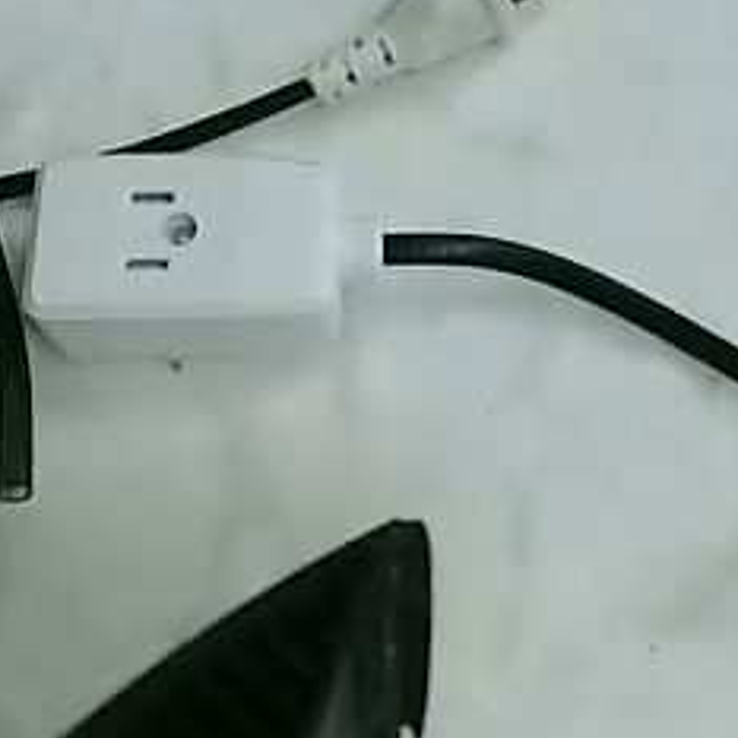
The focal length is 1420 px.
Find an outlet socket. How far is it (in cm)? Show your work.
Location: (188, 254)
Opposite edges: (30, 256), (343, 256)
Size in pixels = 343 - 30 = 313 px
Real size ≈ 4.8 cm
Depth = focal length × real size / size in pixels = 1420 × 4.8 / 313 = 21.8 cm
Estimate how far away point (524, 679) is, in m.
0.21
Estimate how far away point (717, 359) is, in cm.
23.0
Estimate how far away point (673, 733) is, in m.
0.21
